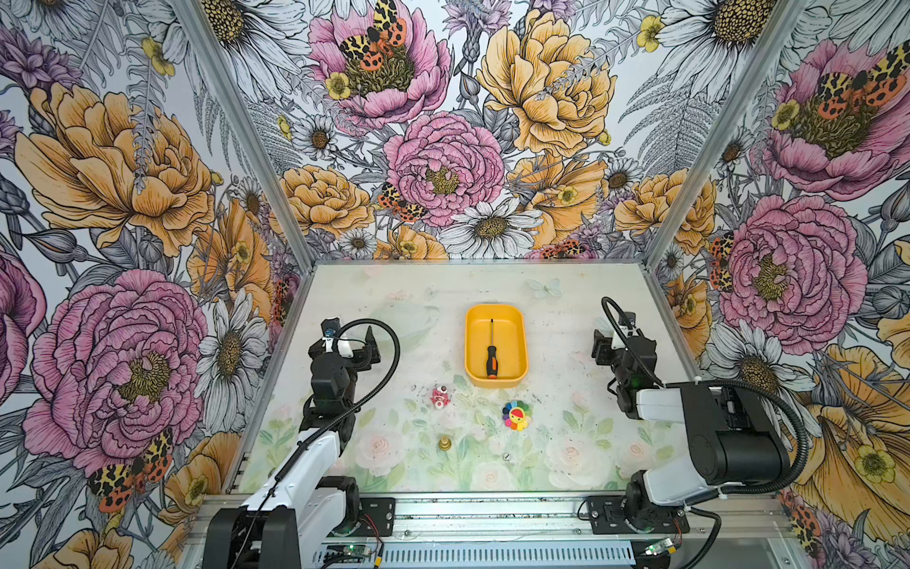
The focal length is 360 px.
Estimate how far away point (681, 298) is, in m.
1.119
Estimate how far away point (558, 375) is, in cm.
96.8
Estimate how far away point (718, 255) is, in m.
0.956
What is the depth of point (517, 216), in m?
1.141
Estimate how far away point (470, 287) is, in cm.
119.5
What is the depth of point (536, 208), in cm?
111.6
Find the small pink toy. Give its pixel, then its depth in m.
(440, 399), 0.879 m
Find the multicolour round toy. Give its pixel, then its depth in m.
(516, 414), 0.881 m
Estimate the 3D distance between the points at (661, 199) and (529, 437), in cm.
80.7
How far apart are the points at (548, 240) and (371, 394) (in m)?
0.811
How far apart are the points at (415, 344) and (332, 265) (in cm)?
46.5
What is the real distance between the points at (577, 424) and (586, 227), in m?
0.628
